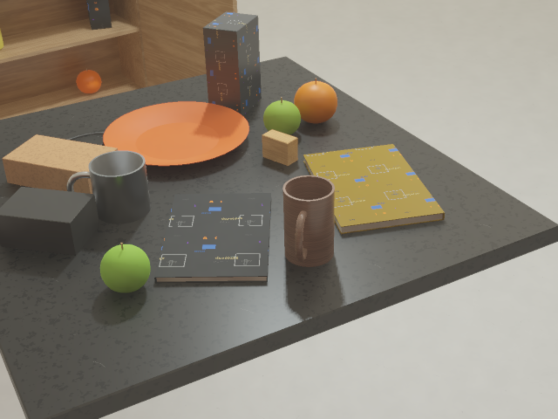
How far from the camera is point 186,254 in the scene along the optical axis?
3.729ft

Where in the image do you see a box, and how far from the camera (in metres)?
(51, 163), 1.301 metres

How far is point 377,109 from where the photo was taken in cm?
382.0

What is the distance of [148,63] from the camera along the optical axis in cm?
245.5

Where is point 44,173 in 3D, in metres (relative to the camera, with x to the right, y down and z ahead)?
(-0.372, -0.058, 1.303)

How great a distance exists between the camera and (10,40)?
7.682ft

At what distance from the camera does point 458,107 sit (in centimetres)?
381.5

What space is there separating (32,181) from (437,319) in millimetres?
1515

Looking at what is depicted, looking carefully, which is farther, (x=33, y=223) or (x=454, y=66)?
(x=454, y=66)

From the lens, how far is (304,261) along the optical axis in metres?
1.116

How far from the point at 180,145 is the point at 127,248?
410 millimetres

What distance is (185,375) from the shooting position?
0.961m

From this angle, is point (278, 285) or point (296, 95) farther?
point (296, 95)

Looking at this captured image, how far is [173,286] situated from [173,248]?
0.255ft

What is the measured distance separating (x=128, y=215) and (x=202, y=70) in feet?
3.635

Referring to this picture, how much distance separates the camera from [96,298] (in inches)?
42.15

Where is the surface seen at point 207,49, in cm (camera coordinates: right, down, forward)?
(-13.1, -29.1, 149.3)

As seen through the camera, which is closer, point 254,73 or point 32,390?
point 32,390
